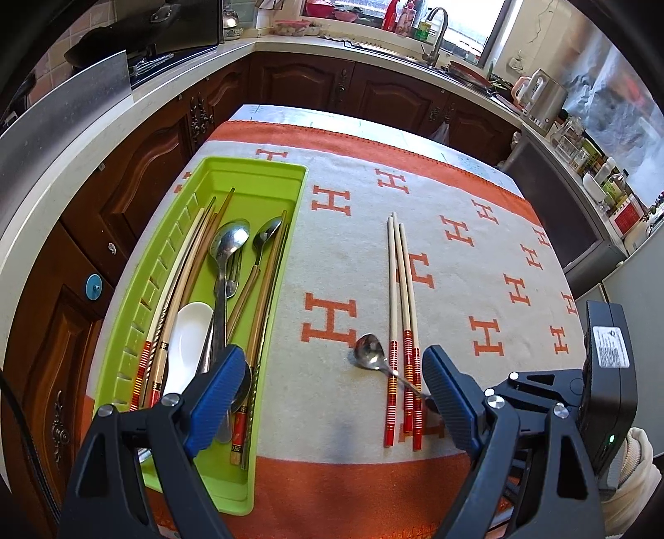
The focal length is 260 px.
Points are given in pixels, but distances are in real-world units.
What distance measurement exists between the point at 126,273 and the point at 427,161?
47.9 centimetres

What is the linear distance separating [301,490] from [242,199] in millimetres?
288

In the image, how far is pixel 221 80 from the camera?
0.477m

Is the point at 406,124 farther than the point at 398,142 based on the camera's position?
Yes

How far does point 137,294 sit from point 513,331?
387 mm

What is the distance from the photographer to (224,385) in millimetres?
93

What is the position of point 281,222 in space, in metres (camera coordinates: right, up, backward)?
(-0.048, 0.058, -0.243)

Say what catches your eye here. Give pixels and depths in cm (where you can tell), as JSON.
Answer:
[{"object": "white spoon", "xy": [187, 344], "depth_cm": 17.0}, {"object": "metal spoon", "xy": [369, 350], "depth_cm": 19.7}, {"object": "green utensil tray", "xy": [266, 174], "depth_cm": 25.1}, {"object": "kettle", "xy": [544, 100]}]

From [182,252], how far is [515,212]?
1.808 feet

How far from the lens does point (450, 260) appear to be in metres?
0.282

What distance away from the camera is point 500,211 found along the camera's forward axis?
37.8cm

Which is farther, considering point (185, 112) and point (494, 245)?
point (185, 112)

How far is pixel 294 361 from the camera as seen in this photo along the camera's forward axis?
0.192 metres

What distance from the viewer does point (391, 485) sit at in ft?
0.492

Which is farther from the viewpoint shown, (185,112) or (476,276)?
(185,112)

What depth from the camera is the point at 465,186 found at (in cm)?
38.6

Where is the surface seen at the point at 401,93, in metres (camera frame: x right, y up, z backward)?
(0.254, 0.675, -0.709)

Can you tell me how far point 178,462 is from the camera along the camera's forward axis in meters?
0.047
